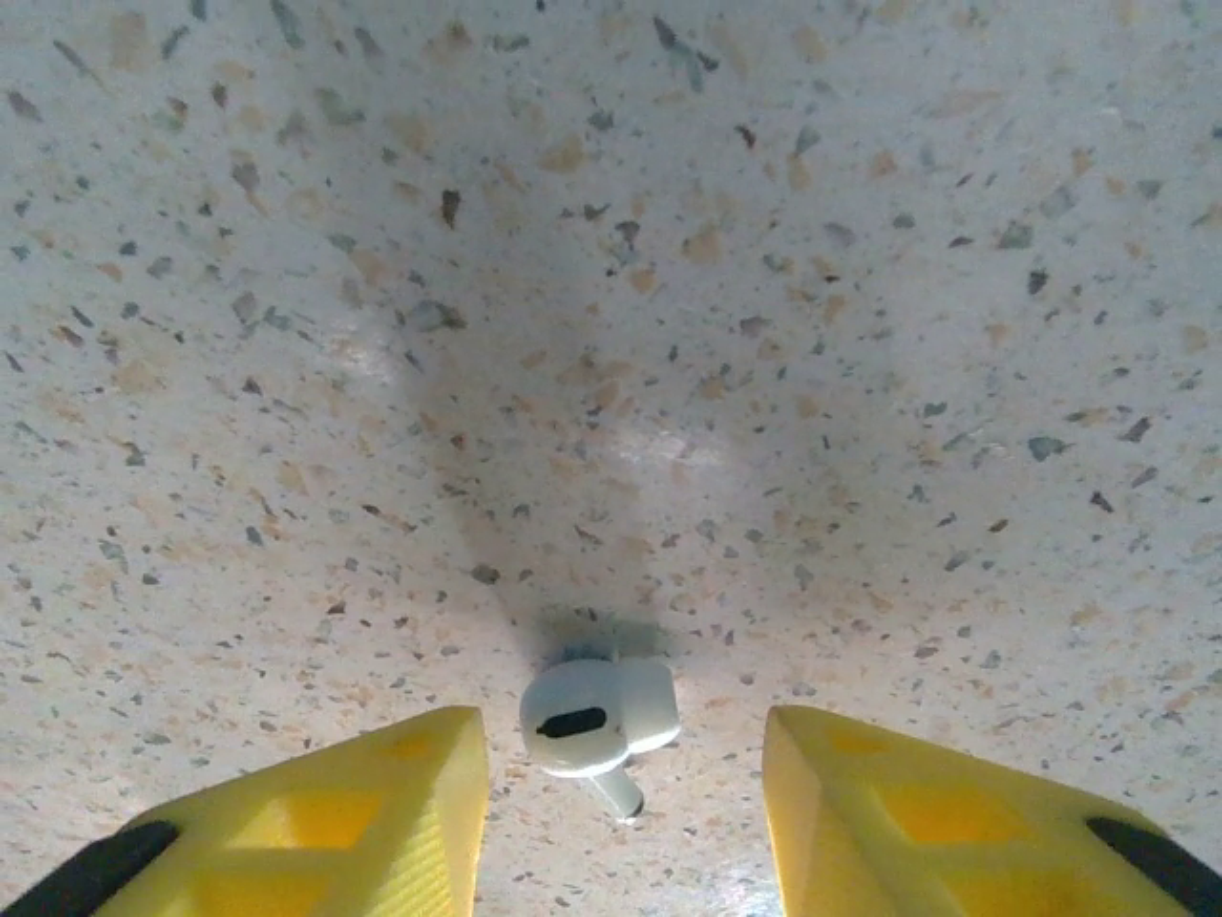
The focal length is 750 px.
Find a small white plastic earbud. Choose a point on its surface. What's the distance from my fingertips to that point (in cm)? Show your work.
Where the fingertips would meet: at (624, 744), depth ≈ 9.3 cm
Small white plastic earbud: at (592, 711), depth ≈ 9.6 cm
Ahead = object depth − fingertip depth = 9.6 − 9.3 = 0.3 cm
Right of the fingertips ≈ -0.4 cm
Down from the fingertips ≈ -0.3 cm
Straight-line distance = √(ahead² + right² + down²) = √(0.3² + (-0.4)² + (-0.3)²) = 0.6 cm
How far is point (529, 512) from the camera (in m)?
0.095
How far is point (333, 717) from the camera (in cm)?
11.9
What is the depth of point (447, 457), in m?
0.090
